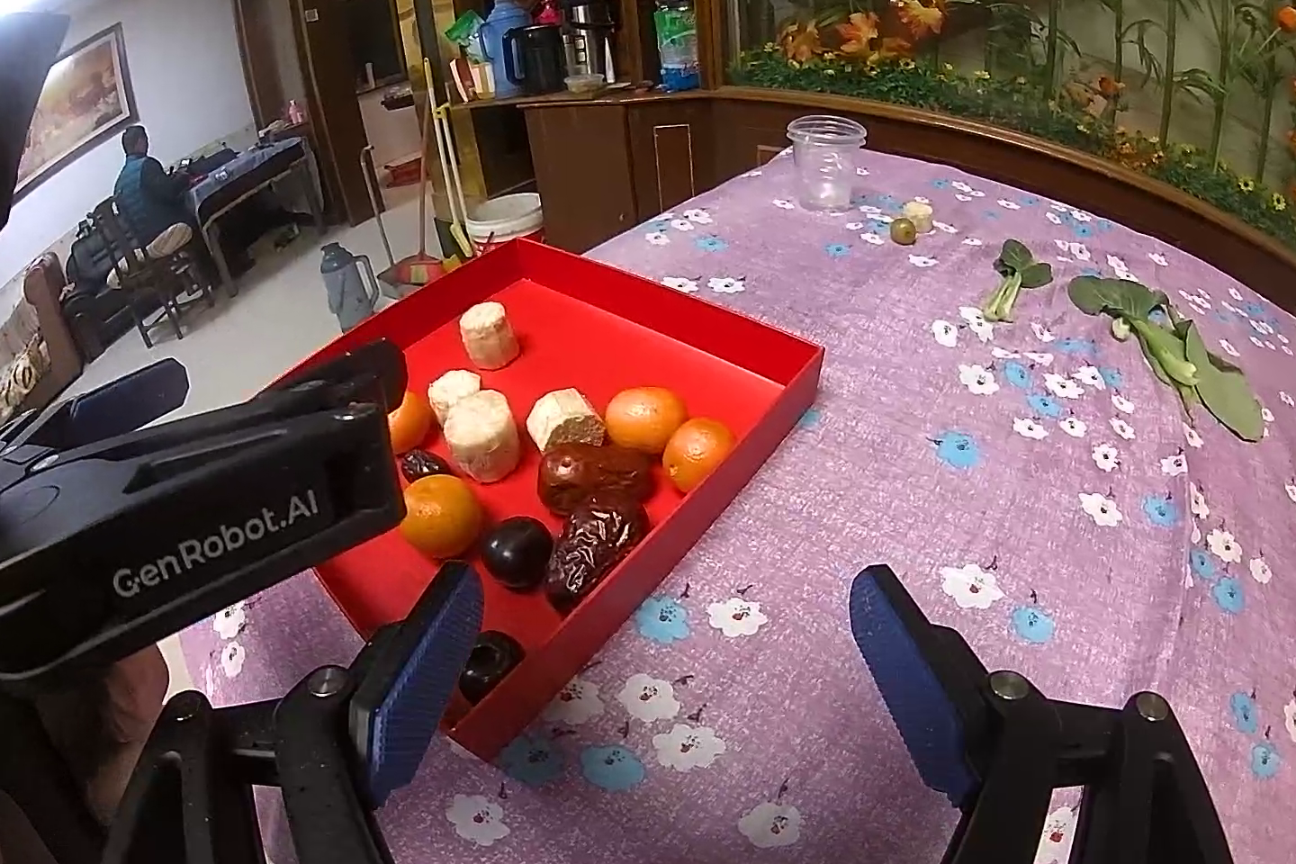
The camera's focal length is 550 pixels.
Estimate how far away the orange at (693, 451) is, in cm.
23.0
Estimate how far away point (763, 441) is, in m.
0.244
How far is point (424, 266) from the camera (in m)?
2.117
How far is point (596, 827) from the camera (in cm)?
13.8
